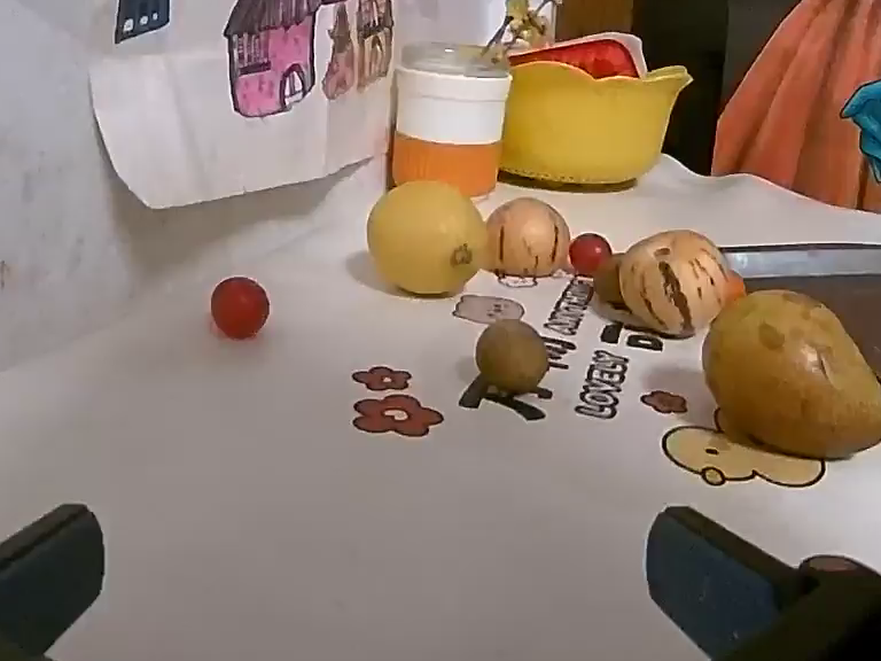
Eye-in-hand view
Looking at this photo, which side of the small brown nut-like fruit @ (511, 352) holds the red cherry tomato @ (236, 301), right or left?
left

If the image were rotated 180 degrees, which side of the red cherry tomato @ (236, 301) would the small brown nut-like fruit @ (511, 352) be on, right or left?
left

